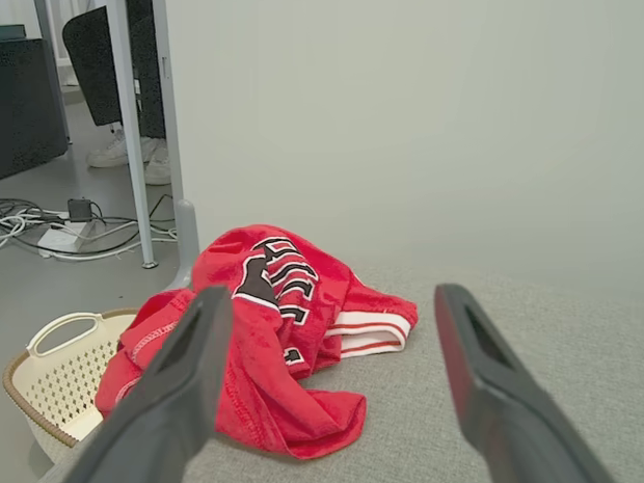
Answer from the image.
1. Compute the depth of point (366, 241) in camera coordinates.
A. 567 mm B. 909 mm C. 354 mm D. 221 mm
B
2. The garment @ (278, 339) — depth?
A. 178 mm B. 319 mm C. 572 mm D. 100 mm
B
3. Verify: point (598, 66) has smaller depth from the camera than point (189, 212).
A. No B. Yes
B
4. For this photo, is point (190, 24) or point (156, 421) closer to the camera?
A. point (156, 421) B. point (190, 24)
A
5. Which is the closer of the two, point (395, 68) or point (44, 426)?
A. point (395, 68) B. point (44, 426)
B
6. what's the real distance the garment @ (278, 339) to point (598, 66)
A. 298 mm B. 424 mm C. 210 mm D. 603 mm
D
